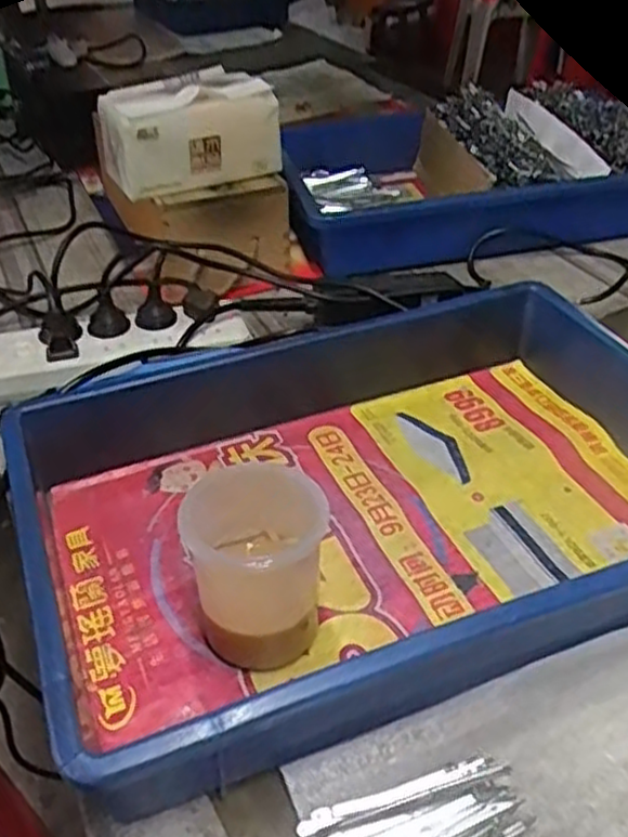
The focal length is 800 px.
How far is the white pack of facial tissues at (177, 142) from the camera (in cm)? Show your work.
Edge pixels: (100, 149), (278, 113)
Actual size ≈ 17.1 cm
Apparent size = √((278 − 100)² + (149 − 113)²) = 182 px
Depth = focal length × actual size ÷ apparent size = 800 × 17.1 ÷ 182 = 75.2 cm
